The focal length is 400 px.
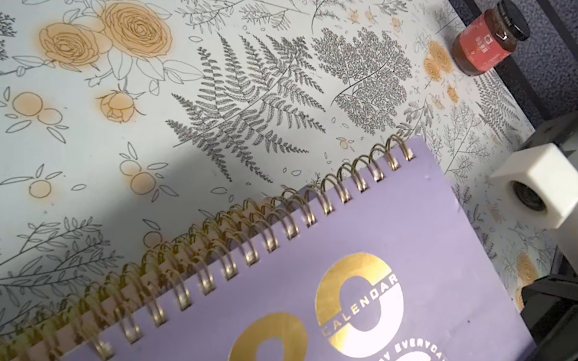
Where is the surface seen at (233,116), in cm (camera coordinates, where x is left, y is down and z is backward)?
(3.5, -4.1, -27.9)

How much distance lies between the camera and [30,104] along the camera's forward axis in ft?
0.716

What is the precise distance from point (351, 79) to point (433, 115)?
11.4 cm

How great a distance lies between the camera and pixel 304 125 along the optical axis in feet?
1.017

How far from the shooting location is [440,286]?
16.5 centimetres

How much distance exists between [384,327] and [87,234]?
0.144m

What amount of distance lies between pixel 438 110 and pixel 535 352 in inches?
12.11

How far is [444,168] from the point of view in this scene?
0.391 metres

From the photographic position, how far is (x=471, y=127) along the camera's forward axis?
45.5 cm

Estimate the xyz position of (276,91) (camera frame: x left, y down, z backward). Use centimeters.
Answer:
(0.7, -6.4, -30.9)

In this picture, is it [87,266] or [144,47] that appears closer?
[87,266]

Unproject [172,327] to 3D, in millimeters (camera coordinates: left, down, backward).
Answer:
(38, 47, -145)

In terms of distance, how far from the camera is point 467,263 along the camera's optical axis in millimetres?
168

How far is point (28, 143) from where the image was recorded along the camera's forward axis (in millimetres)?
211

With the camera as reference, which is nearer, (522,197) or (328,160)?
(522,197)

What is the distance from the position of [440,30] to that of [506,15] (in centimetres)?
9.5

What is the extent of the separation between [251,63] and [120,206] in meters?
0.143

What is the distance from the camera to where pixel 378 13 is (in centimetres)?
44.6

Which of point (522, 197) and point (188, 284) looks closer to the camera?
point (188, 284)

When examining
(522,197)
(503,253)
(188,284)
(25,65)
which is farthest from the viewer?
(503,253)

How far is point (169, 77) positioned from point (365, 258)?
6.85 inches

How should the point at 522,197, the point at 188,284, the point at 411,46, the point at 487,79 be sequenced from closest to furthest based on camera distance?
the point at 188,284 → the point at 522,197 → the point at 411,46 → the point at 487,79

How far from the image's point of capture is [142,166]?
23.3 centimetres
